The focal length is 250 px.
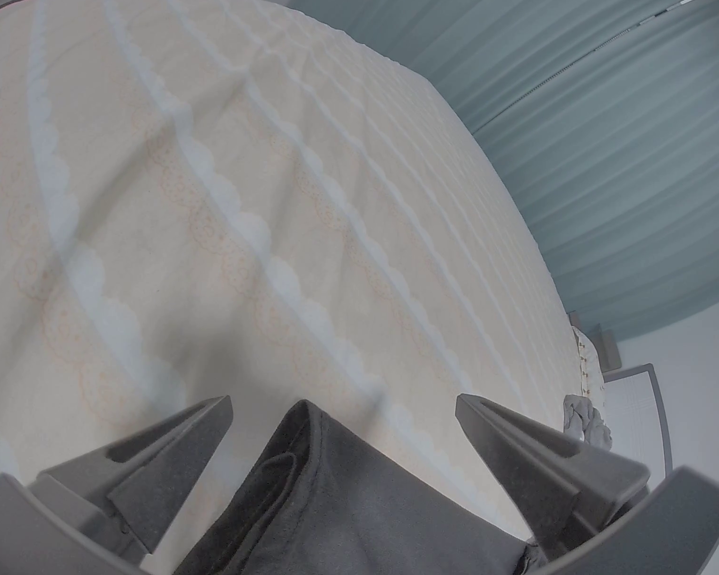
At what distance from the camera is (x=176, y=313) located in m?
0.085

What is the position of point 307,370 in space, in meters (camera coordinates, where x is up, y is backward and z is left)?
(-0.042, -0.117, 0.026)

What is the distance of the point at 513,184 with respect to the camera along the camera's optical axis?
1182mm

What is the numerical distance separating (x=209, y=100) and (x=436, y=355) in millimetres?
253

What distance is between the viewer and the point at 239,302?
105 mm

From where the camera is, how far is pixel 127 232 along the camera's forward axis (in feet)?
0.254

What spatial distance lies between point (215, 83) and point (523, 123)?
1.470 metres

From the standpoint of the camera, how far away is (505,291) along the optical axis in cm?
36.5

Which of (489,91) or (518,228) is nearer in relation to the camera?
(518,228)

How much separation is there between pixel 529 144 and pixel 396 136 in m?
1.248

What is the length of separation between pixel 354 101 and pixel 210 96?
198 millimetres

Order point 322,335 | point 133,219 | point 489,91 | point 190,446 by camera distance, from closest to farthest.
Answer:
point 190,446 → point 133,219 → point 322,335 → point 489,91

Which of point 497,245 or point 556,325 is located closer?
point 497,245

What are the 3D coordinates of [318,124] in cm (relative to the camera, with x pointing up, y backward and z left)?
(14.6, -19.2, 3.5)

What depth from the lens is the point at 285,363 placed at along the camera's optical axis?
11.1 centimetres

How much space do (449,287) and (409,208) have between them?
0.293ft

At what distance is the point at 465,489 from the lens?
166 millimetres

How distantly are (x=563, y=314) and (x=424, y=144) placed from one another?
1.049 metres

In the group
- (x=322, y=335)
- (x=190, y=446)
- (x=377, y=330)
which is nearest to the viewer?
(x=190, y=446)

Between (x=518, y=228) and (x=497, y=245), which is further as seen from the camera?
(x=518, y=228)

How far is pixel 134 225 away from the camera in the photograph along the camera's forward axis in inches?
3.16

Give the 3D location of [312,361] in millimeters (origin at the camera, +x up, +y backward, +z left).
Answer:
(-38, -121, 24)

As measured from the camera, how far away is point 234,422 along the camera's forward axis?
0.087m
